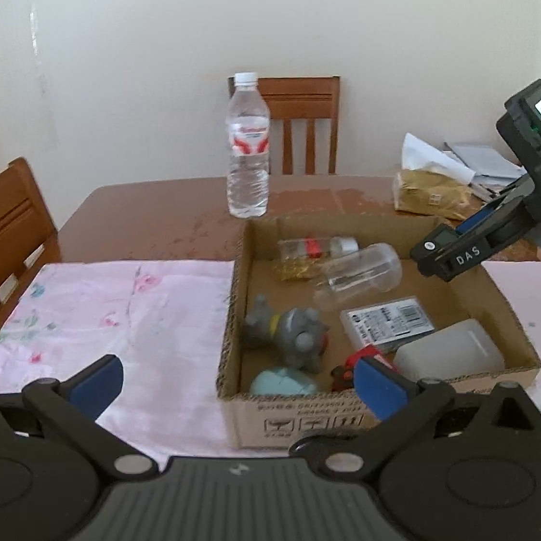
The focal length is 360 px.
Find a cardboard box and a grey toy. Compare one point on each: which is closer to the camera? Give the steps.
Cardboard box: pixel (257, 420), depth ≈ 22.5 cm
Grey toy: pixel (297, 331), depth ≈ 28.3 cm
Depths: 22.5 < 28.3
Answer: cardboard box
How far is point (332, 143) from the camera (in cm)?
117.7
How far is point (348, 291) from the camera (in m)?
0.337
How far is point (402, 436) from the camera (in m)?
0.067
